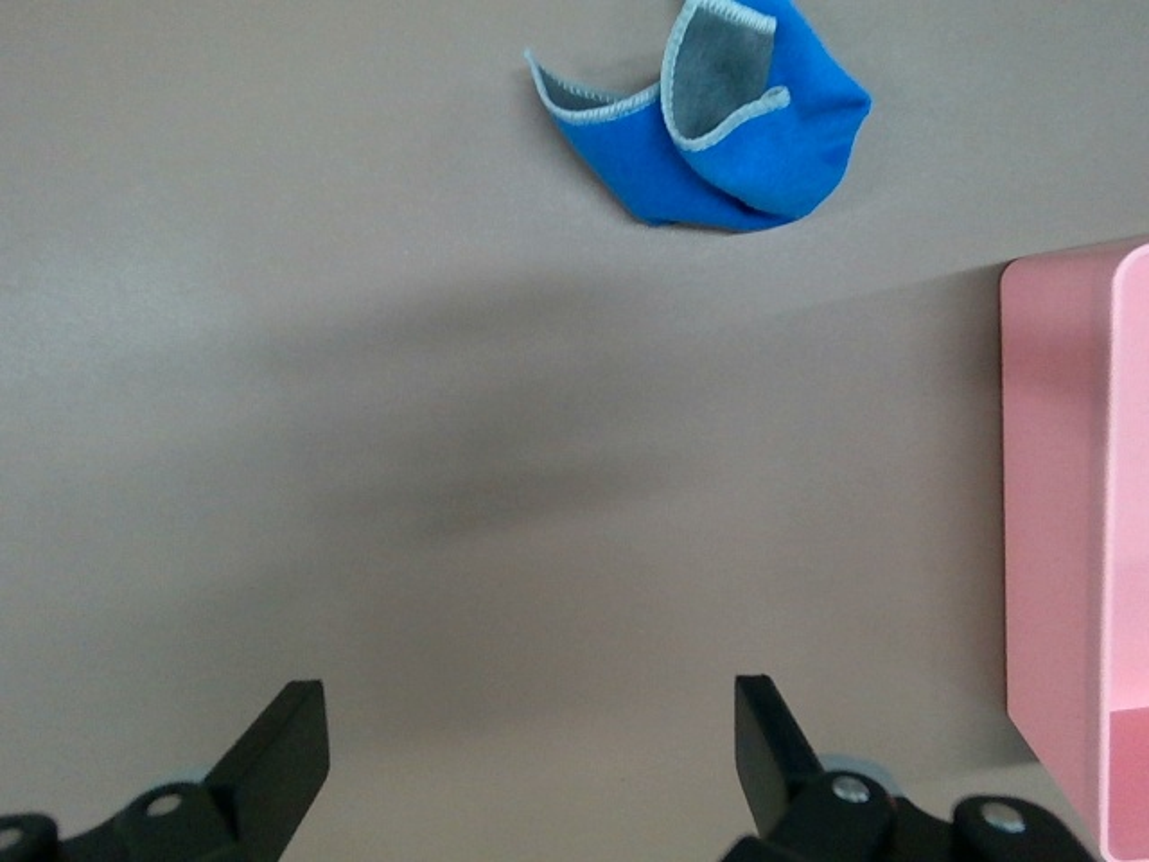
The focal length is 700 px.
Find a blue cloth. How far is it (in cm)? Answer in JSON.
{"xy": [740, 142], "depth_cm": 29.2}
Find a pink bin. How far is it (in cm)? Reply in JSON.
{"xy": [1074, 306], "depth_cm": 31.5}
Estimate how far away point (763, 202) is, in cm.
32.3
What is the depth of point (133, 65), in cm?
36.3
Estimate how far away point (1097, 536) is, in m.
0.322
